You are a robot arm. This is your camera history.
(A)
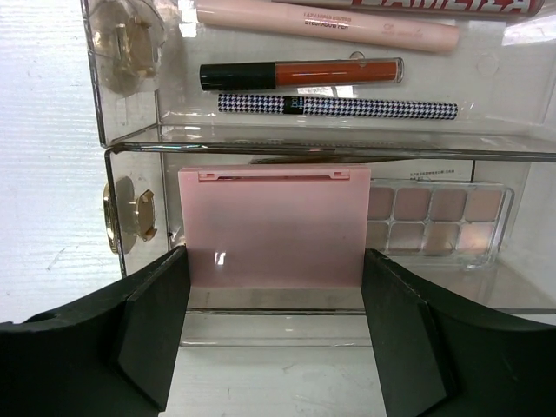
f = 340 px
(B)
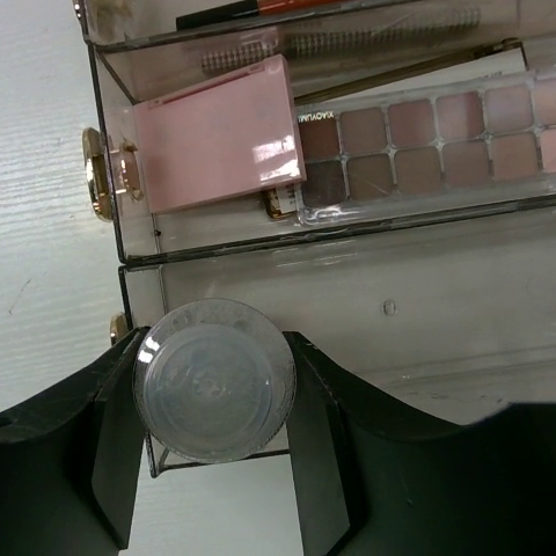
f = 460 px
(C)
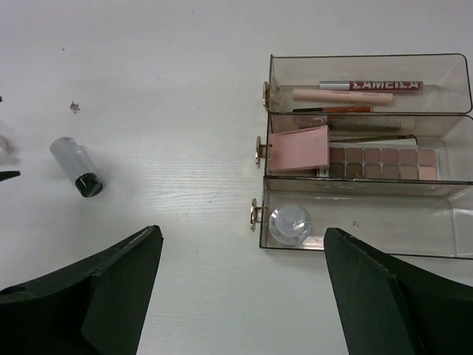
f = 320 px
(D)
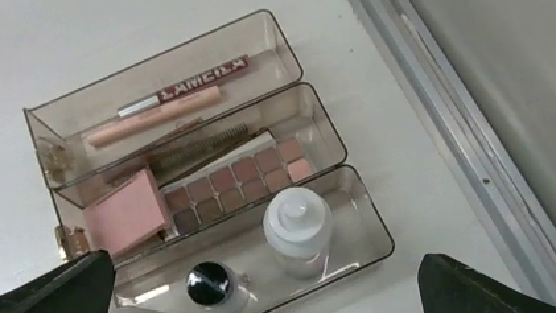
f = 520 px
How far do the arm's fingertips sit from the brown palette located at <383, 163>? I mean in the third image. 28.9 cm
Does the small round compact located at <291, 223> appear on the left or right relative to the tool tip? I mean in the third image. right
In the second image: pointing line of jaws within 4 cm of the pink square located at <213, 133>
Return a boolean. true
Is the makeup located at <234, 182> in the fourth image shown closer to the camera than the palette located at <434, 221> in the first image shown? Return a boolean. false
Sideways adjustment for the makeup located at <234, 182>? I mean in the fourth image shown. 2.5 cm left
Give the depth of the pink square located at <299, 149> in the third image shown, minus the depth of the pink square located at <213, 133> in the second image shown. 19.1 cm
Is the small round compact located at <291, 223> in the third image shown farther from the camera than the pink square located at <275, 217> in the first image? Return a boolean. true
